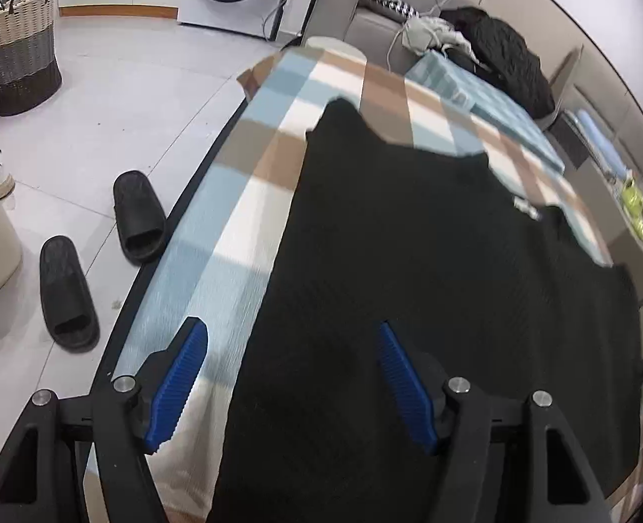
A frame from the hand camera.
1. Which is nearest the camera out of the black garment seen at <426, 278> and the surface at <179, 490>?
surface at <179, 490>
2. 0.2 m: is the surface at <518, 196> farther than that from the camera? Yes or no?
yes
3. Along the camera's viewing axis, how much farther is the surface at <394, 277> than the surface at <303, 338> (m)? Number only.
0.042
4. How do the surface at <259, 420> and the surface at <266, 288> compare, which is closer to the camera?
surface at <259, 420>
